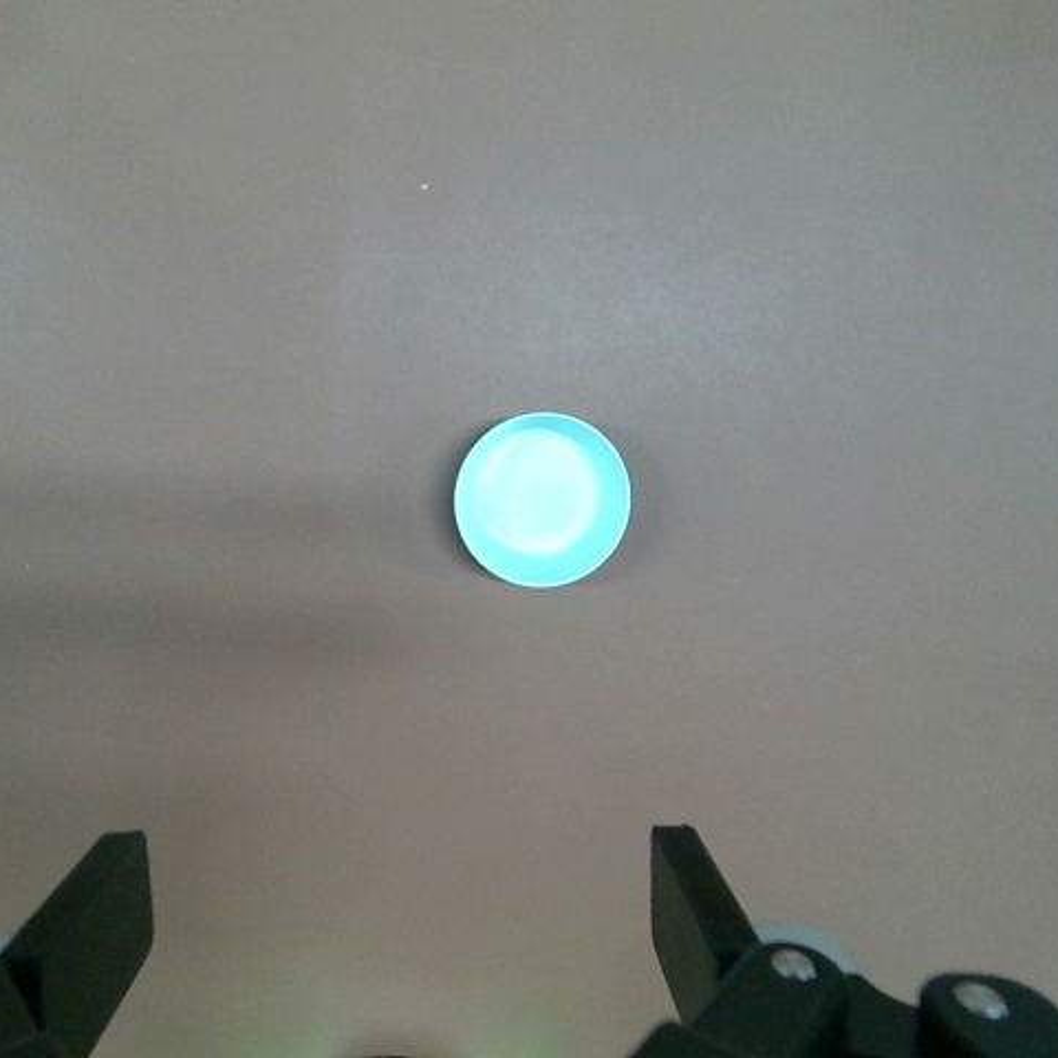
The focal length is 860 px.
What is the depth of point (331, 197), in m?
0.583
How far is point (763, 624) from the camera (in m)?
0.639
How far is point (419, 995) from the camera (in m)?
0.692
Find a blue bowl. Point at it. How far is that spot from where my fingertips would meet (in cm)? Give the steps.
Where the fingertips would meet: at (401, 842), depth: about 16.4 cm
Blue bowl: at (543, 505), depth: about 61.4 cm
Forward = object depth - fingertip depth = 61.4 - 16.4 = 45.0 cm
Right of the fingertips: about 7.2 cm
Down from the fingertips: about -7.9 cm
Straight-line distance = sqrt(forward^2 + right^2 + down^2) = sqrt(45.0^2 + 7.2^2 + (-7.9)^2) = 46.3 cm
